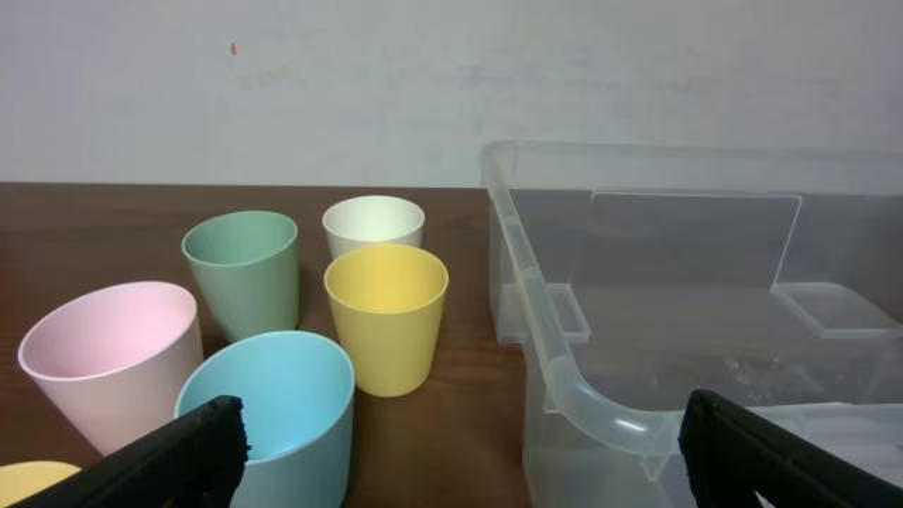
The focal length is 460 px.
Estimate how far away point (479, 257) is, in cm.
46.9
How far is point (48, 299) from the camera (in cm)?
37.7
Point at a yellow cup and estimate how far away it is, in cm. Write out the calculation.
Position in the image: (387, 280)
Endpoints: (377, 244), (413, 388)
Size in pixels = √((413 − 377)² + (388 − 244)²) = 148 px
Physical size ≈ 10.1 cm
Distance = focal length × physical size / size in pixels = 460 × 10.1 / 148 = 31.4 cm
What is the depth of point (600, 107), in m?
0.560
